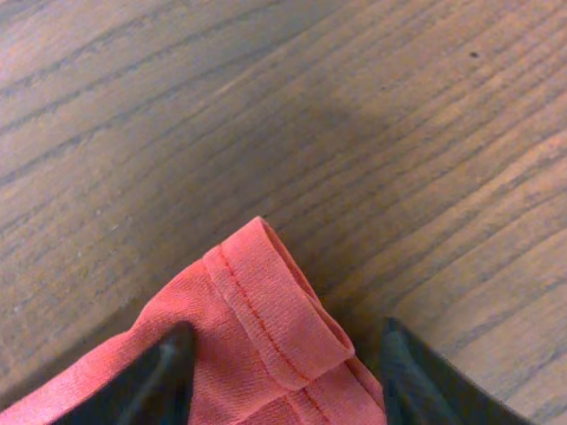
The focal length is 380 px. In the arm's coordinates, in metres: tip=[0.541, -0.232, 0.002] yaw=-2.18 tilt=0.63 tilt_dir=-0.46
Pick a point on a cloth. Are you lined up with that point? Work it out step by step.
Cloth: pixel (282, 373)
Where the gripper would land if it went straight down: (282, 351)
Gap right in the picture ~ 0.001 m
Gap up in the picture ~ -0.003 m
Picture right, in the arm's axes = (cos(yaw), sin(yaw)) = (cos(-2.18), sin(-2.18)) = (-0.572, -0.820)
Picture up, in the arm's axes = (-sin(yaw), cos(yaw)) = (0.820, -0.572)
Move = gap right * picture right + gap up * picture up = 0.001 * (-0.572, -0.820) + (-0.003) * (0.820, -0.572) = (-0.003, 0.001) m
Goal = tip + move = (0.541, -0.232) + (-0.003, 0.001) = (0.538, -0.231) m
Length of the move = sqrt((-0.003)**2 + 0.001**2) = 0.003 m
Lined up (within 0.02 m)? 0.003 < 0.02, so yes
